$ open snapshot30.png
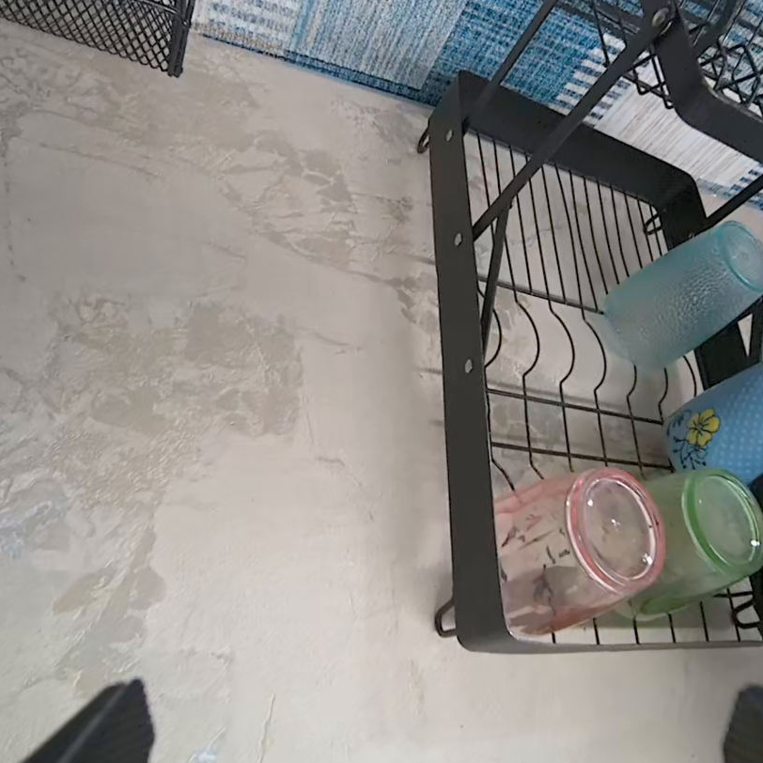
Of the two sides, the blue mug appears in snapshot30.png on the right.
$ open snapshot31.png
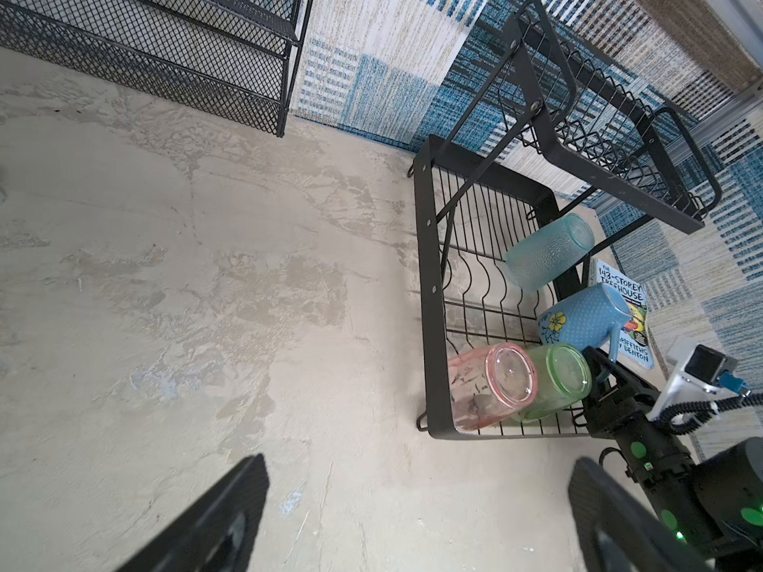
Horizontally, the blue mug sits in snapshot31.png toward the right.
